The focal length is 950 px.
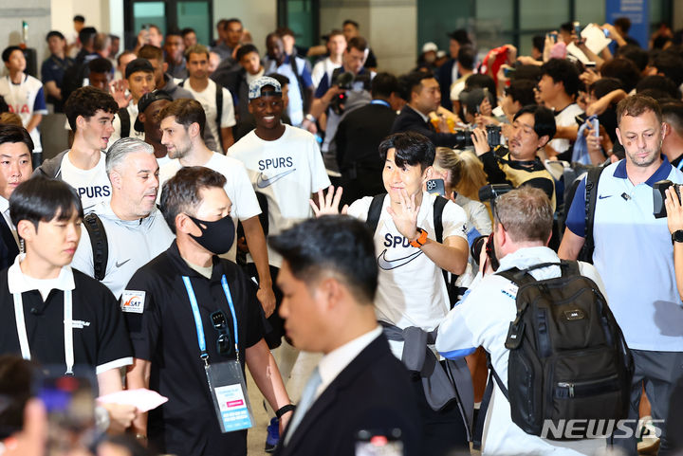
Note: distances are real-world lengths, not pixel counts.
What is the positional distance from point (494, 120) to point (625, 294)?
3195mm

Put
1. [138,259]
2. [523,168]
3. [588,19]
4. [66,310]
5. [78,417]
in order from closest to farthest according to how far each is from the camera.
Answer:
[78,417] < [66,310] < [138,259] < [523,168] < [588,19]

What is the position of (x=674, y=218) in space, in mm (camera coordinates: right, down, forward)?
(1566, -45, 4445)

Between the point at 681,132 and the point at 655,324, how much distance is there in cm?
128

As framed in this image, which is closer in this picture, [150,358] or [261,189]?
[150,358]

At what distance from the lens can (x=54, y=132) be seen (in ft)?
36.2

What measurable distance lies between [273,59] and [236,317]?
337 inches

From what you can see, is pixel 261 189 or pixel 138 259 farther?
pixel 261 189

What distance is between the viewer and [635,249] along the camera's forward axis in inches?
188

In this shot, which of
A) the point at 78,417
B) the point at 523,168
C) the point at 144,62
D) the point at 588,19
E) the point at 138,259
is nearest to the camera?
the point at 78,417

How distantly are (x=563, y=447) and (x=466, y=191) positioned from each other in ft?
8.08

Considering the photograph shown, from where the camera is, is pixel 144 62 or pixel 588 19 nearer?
pixel 144 62

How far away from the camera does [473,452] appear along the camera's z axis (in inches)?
223

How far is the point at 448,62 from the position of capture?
14.4 m

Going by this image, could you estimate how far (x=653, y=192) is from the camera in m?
4.67

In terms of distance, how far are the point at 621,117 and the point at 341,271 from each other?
9.43 feet

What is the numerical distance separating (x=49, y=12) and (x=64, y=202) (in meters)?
8.65

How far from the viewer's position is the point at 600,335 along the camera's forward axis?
3549 mm

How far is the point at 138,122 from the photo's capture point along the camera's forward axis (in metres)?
7.05

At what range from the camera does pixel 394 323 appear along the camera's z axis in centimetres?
466

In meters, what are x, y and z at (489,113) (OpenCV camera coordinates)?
(1.29, -1.01, 8.29)

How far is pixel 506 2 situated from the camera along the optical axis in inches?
861

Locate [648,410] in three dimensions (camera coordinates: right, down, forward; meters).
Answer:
(1.93, 1.15, 5.95)
